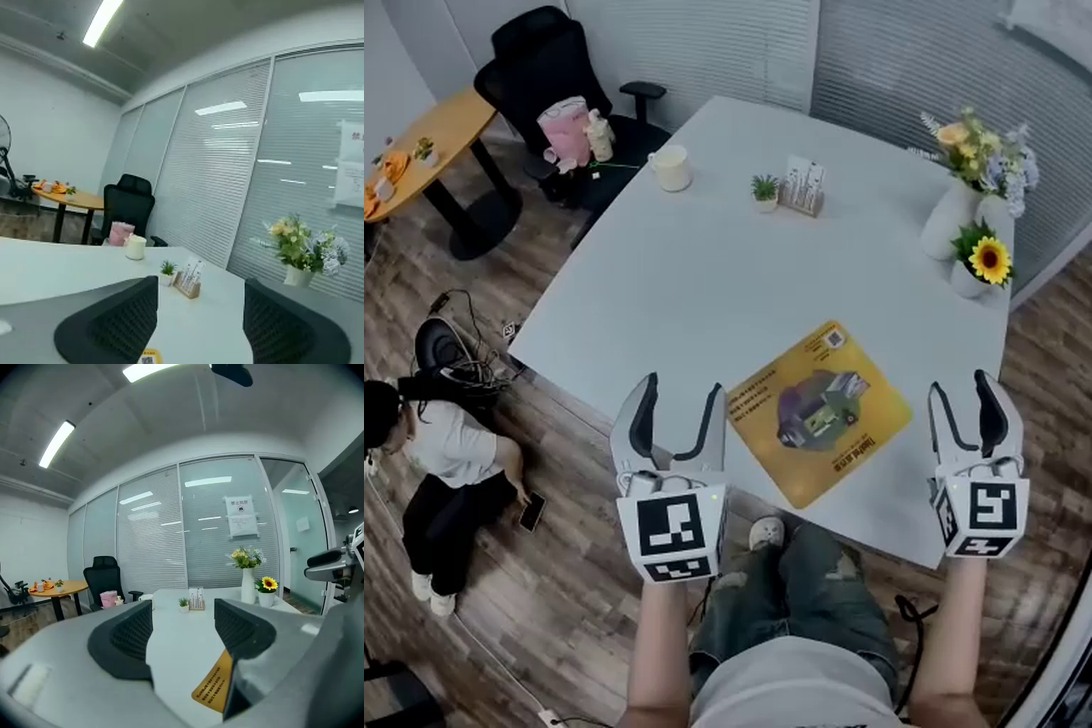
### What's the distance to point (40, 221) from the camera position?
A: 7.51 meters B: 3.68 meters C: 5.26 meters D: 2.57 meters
D

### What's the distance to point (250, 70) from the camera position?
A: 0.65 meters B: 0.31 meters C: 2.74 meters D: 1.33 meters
D

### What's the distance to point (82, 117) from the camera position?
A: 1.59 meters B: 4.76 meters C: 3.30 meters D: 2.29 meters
C

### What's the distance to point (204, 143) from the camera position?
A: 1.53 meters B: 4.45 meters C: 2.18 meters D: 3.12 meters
A

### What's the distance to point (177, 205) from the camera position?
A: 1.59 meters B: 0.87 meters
A

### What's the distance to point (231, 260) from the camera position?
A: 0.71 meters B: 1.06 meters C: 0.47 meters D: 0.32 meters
B

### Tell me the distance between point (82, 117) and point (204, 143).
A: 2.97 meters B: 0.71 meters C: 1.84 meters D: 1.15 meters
A

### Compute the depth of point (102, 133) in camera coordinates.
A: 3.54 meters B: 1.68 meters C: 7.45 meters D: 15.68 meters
A

